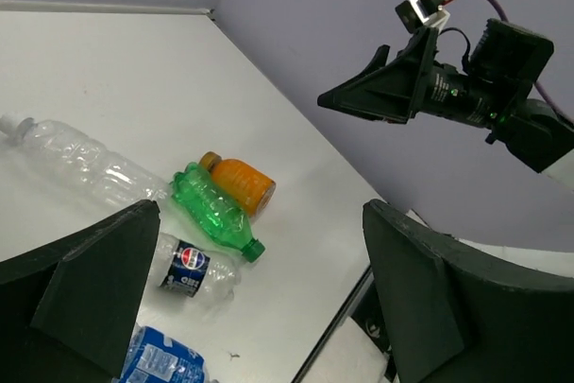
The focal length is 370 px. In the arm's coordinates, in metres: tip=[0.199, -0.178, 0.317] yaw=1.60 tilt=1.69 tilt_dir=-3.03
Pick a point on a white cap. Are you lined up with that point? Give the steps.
White cap: at (8, 123)
Where the gripper would land, going straight down: below the picture
Offset right in the picture ≈ -0.190 m
Offset up in the picture ≈ 0.253 m
Picture right, in the arm's axes = (cos(yaw), sin(yaw)) = (cos(1.60), sin(1.60)) = (-0.029, 1.000)
Picture up, in the arm's axes = (-sin(yaw), cos(yaw)) = (-1.000, -0.029)
Move = offset right × picture right + offset up × picture up = -0.190 × (-0.029, 1.000) + 0.253 × (-1.000, -0.029) = (-0.247, -0.197) m
Goal = tip + move = (0.199, -0.178) + (-0.247, -0.197) = (-0.048, -0.375) m
Distance to move = √((-0.247)² + (-0.197)²) = 0.316 m
Lined up (within 0.02 m)? 0.316 ≥ 0.02, so no
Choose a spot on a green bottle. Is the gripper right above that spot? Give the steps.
Green bottle: at (216, 212)
Where the gripper would land, going straight down: below the picture
Offset right in the picture ≈ 0.081 m
Offset up in the picture ≈ 0.222 m
Picture right, in the arm's axes = (cos(yaw), sin(yaw)) = (cos(1.60), sin(1.60)) = (-0.029, 1.000)
Picture up, in the arm's axes = (-sin(yaw), cos(yaw)) = (-1.000, -0.029)
Move = offset right × picture right + offset up × picture up = 0.081 × (-0.029, 1.000) + 0.222 × (-1.000, -0.029) = (-0.224, 0.075) m
Goal = tip + move = (0.199, -0.178) + (-0.224, 0.075) = (-0.025, -0.103) m
Distance to move = √((-0.224)² + 0.075²) = 0.236 m
Lined up (within 0.02 m)? 0.236 ≥ 0.02, so no
